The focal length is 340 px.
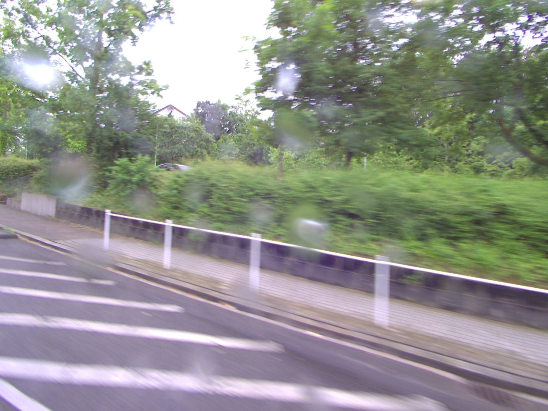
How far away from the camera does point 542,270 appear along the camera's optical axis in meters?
6.08

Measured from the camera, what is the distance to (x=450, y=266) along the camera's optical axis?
6305mm

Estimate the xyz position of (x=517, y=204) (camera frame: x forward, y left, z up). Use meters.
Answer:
(6.74, -4.86, 0.02)

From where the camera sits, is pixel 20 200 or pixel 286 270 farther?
pixel 20 200

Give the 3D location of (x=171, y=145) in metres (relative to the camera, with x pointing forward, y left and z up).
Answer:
(48.29, 14.52, 8.14)

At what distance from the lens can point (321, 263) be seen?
7051 millimetres

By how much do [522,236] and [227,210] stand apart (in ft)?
21.3

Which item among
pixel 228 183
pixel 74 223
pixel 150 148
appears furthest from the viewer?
pixel 150 148

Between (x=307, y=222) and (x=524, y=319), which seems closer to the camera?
(x=524, y=319)

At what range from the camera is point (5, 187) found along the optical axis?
16718 millimetres

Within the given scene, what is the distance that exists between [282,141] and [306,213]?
3054mm

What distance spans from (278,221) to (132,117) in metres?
8.38

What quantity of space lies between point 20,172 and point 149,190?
10955 millimetres

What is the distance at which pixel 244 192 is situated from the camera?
8.66 m

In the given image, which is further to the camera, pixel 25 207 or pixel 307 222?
pixel 25 207

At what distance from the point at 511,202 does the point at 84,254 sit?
8.83 meters

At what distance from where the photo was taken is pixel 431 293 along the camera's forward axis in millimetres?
6095

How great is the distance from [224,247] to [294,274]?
1.99m

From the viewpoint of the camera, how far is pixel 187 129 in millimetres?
48966

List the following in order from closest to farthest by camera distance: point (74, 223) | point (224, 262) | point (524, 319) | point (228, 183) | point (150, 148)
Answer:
point (524, 319), point (224, 262), point (228, 183), point (74, 223), point (150, 148)

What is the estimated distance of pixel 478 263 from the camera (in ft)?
20.5

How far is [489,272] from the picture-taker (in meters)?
6.10

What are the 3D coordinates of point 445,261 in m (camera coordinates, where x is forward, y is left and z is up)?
(6.43, -3.28, -1.02)
